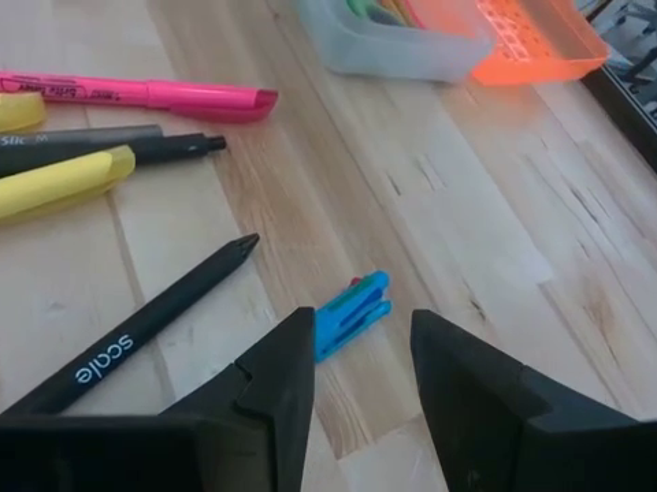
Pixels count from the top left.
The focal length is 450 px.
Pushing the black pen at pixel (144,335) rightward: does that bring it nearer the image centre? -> yes
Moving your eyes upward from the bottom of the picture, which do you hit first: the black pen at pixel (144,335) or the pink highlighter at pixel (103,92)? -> the black pen
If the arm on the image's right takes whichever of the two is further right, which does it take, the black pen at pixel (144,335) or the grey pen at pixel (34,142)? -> the black pen
